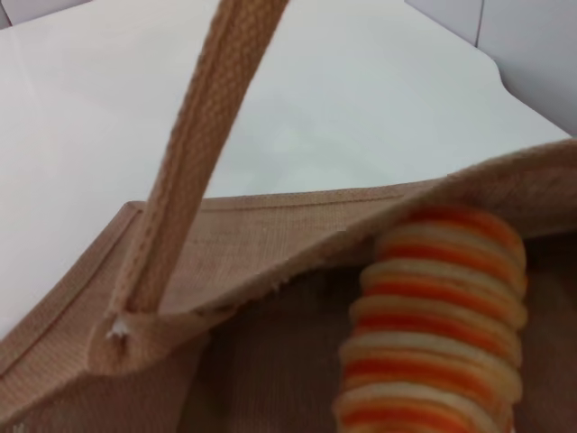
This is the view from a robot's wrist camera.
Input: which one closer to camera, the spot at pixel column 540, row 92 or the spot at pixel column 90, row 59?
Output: The spot at pixel column 540, row 92.
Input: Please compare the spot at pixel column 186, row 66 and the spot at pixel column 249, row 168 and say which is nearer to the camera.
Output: The spot at pixel column 249, row 168.
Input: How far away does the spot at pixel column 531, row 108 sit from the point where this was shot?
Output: 17 inches.
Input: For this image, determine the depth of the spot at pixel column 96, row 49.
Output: 22 inches.
